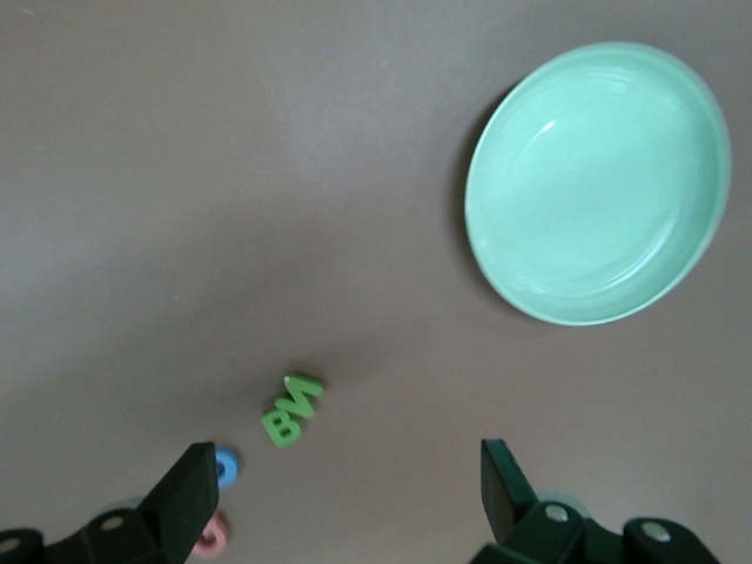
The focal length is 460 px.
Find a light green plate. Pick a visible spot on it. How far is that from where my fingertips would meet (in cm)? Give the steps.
Where the fingertips would meet: at (348, 449), depth ~ 16.4 cm
Light green plate: at (597, 183), depth ~ 34.5 cm
Ahead = object depth - fingertip depth = 34.5 - 16.4 = 18.1 cm
Right of the fingertips ~ 17.8 cm
Down from the fingertips ~ -13.6 cm
Distance = sqrt(ahead**2 + right**2 + down**2) = sqrt(18.1**2 + 17.8**2 + (-13.6)**2) = 28.8 cm
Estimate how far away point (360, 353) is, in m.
0.36
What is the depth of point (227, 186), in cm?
32.0
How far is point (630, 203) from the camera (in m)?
0.35
